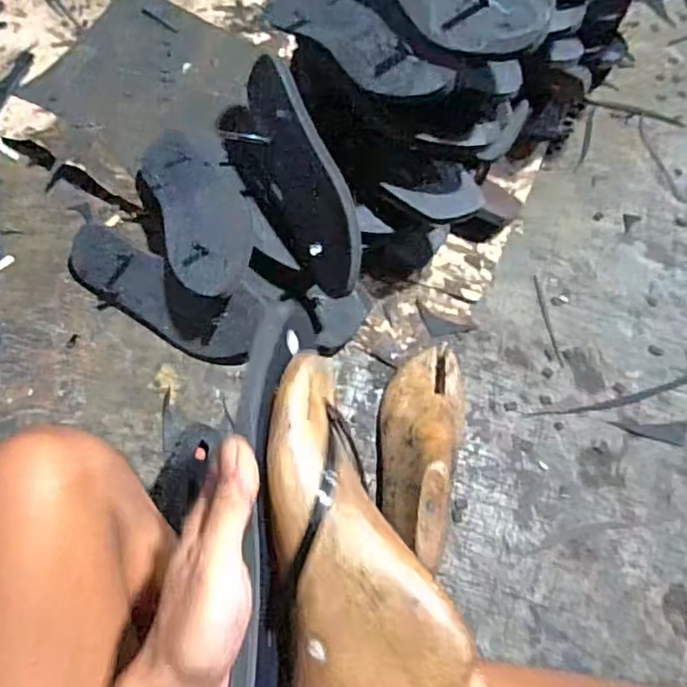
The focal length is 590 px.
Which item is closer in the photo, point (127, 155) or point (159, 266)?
point (159, 266)

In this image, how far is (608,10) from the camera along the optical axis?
2.018 ft

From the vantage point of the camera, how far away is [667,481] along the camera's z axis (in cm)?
67.9

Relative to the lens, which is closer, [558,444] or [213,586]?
[213,586]

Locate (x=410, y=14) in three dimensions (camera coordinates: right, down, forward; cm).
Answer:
(5.2, -28.3, 51.8)

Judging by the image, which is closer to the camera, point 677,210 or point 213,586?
point 213,586

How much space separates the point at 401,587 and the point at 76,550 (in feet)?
0.668

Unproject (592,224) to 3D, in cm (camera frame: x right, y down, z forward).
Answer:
(30.0, -15.0, 80.1)

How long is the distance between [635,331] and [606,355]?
0.051 metres

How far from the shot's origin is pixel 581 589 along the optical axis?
627mm

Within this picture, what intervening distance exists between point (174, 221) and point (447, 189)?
28.7cm

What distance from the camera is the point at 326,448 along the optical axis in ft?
1.039

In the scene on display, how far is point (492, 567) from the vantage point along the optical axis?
0.621 m

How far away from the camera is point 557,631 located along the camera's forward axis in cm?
60.9

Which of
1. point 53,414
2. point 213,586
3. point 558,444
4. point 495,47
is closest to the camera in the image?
point 213,586

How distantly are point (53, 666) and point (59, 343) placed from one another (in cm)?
40.2

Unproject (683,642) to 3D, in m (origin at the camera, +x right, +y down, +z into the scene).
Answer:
(0.303, 0.275, 0.619)

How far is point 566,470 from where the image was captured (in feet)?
2.207

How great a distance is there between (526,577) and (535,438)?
142 mm

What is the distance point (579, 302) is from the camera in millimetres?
760

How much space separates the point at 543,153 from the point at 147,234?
527 millimetres

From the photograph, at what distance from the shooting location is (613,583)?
0.634 meters

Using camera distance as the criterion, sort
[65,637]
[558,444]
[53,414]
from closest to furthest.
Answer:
[65,637]
[53,414]
[558,444]
